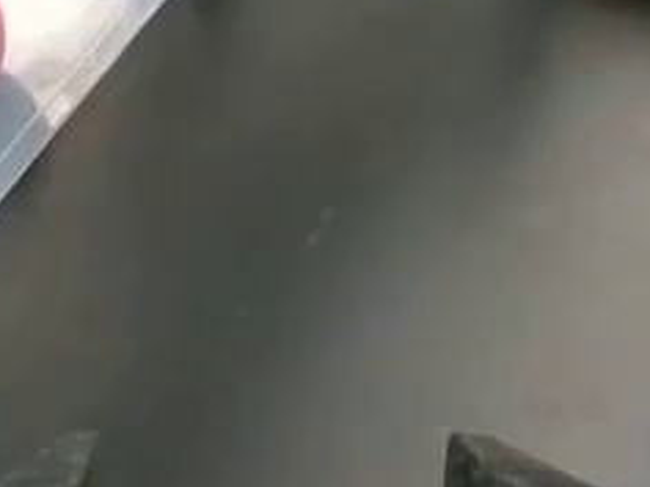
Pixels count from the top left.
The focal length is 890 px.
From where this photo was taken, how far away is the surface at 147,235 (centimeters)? 36 cm
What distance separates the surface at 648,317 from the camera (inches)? 13 in
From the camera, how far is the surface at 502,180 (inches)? 15 in
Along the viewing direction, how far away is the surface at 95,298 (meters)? 0.34 m
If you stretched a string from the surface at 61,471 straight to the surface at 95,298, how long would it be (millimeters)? 259 mm
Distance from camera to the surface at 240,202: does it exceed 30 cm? yes
